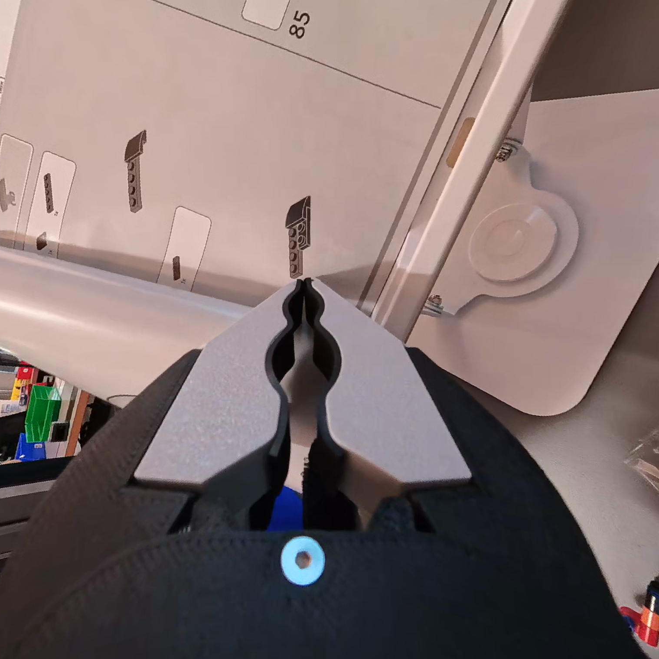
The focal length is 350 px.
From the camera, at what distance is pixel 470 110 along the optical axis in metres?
0.135

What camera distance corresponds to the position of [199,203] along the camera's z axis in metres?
0.147

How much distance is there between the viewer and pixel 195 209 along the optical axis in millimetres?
148

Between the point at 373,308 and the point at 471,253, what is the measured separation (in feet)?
0.618

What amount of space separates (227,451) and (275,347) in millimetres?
35

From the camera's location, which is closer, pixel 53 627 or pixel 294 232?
pixel 53 627

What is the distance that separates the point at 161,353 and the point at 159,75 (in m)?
0.117

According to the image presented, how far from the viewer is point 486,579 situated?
0.164ft

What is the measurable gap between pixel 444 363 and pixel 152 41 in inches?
11.29

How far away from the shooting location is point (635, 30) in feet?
0.826

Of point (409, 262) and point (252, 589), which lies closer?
point (252, 589)

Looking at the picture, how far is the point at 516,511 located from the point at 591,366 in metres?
0.227

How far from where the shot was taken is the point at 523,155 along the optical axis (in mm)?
285

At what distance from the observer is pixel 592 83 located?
10.44 inches

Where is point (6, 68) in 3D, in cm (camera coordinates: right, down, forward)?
(-14.8, -12.0, 14.6)

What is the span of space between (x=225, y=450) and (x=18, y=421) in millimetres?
3946

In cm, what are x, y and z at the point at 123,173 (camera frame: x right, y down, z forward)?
(-9.2, -7.0, 14.7)

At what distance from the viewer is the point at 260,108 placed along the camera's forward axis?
14.0 cm

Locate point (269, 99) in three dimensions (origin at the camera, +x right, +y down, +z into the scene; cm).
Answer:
(-2.5, -9.5, 13.9)

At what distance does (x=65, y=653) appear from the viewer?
1.59 inches

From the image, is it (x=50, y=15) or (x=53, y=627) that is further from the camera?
(x=50, y=15)
